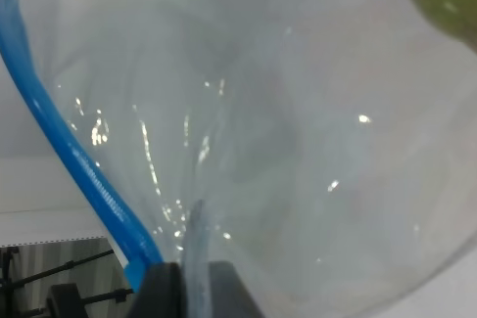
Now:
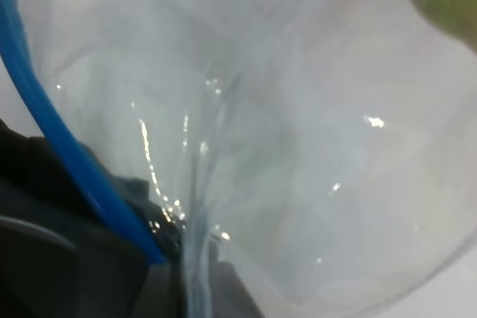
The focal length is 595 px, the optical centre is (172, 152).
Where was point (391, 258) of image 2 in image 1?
[395, 260]
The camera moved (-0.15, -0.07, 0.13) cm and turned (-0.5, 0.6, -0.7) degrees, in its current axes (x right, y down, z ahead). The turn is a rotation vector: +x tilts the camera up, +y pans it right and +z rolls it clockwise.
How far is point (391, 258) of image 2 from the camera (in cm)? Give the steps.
In image 1: (395, 260)
Lens distortion: small
Corrected for the turn = (395, 260) rotated by (0.5, -0.6, 0.7) degrees = (386, 257)
Disparity in x = 386 - 391 = -5 px, too small to triangulate
Estimated depth: about 24.9 cm
